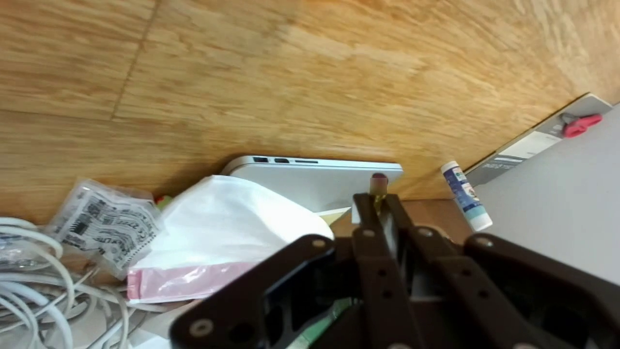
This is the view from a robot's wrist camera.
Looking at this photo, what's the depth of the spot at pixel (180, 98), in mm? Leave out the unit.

190

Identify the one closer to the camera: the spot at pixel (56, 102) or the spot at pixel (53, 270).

spot at pixel (56, 102)

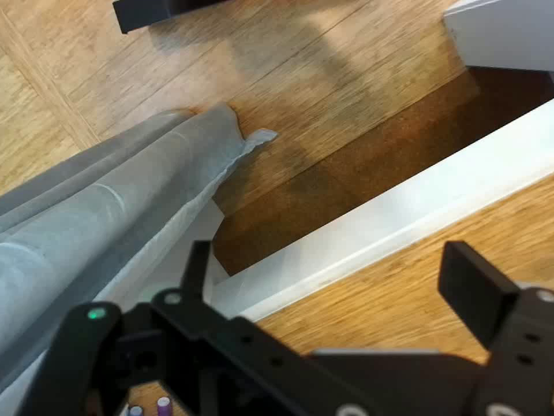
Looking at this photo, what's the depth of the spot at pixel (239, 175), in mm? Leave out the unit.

1193

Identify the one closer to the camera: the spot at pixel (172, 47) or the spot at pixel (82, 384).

spot at pixel (82, 384)

